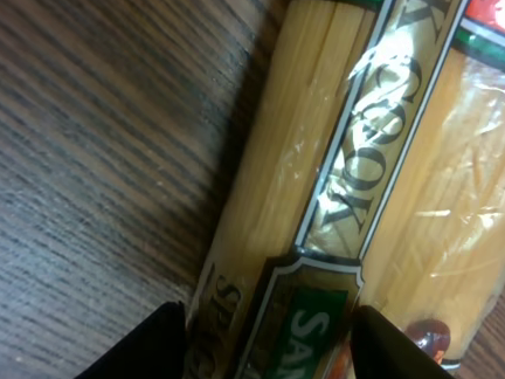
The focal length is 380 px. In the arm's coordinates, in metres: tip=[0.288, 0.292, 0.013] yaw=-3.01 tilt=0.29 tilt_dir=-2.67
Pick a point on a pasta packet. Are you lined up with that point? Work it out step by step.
Pasta packet: pixel (445, 75)
Going straight down, the gripper lands at: (269, 323)
Offset right in the picture ≈ 0.037 m
Offset up in the picture ≈ 0.060 m
Picture right, in the arm's axes = (cos(yaw), sin(yaw)) = (cos(-3.01), sin(-3.01)) = (-0.991, -0.131)
Picture up, in the arm's axes = (-sin(yaw), cos(yaw)) = (0.131, -0.991)
Move = offset right × picture right + offset up × picture up = 0.037 × (-0.991, -0.131) + 0.060 × (0.131, -0.991) = (-0.029, -0.064) m
New position = tip + move = (0.288, 0.292) + (-0.029, -0.064) = (0.259, 0.228) m
Length of the move = √((-0.029)² + (-0.064)²) = 0.070 m
Lined up (within 0.02 m)? 0.070 ≥ 0.02, so no
